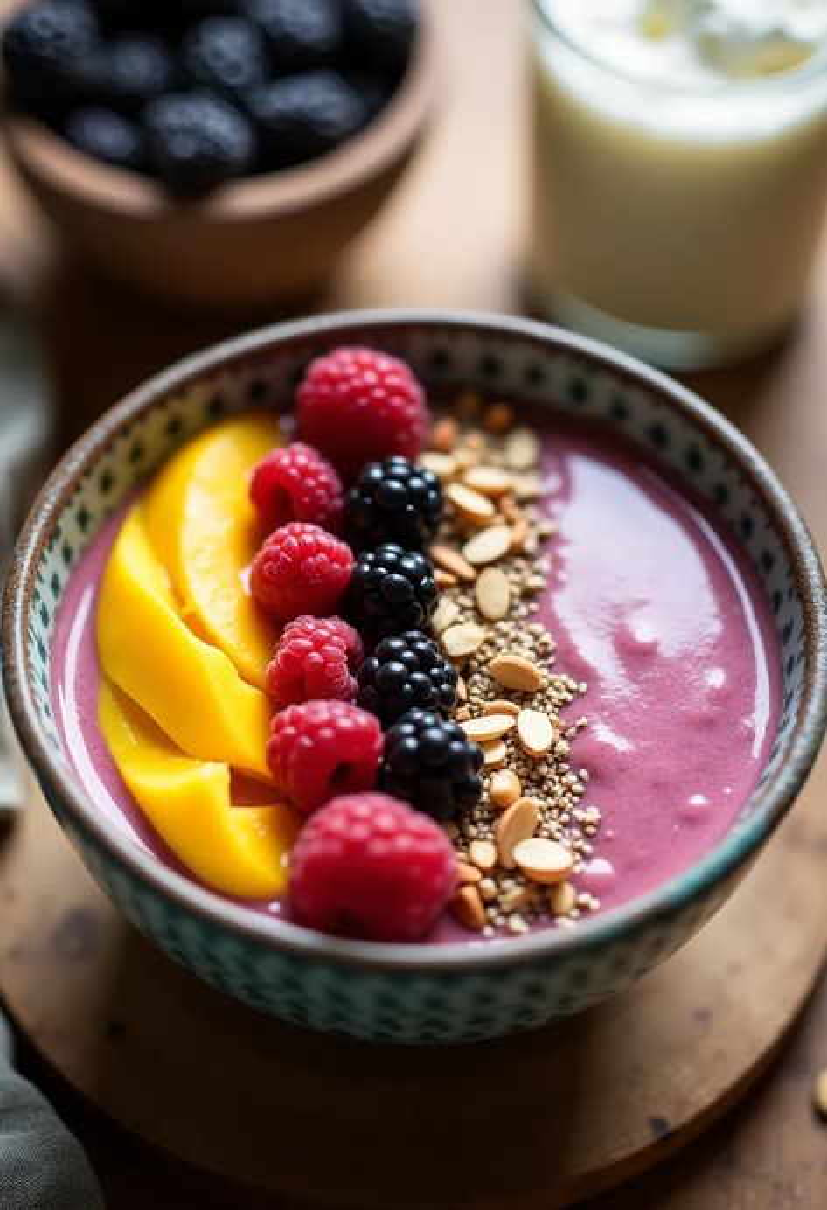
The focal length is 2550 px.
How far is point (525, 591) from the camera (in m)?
0.45
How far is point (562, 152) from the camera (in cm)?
53.2
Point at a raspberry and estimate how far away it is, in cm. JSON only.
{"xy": [371, 869], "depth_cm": 38.8}
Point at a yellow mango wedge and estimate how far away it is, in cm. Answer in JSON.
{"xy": [173, 661], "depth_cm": 42.4}
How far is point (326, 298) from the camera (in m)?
0.56
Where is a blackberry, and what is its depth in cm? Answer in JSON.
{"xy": [305, 116], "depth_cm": 53.0}
